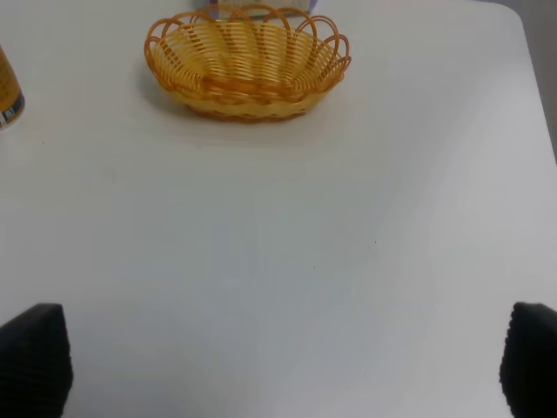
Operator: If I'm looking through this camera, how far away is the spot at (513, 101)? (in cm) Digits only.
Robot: 49.1
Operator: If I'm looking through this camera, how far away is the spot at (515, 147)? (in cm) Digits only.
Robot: 45.3
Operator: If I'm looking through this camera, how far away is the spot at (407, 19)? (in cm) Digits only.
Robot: 57.7
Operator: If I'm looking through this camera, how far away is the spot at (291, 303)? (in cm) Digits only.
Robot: 35.2
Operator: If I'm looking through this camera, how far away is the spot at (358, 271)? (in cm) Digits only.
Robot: 37.1
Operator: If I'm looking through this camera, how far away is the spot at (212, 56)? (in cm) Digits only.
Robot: 47.3
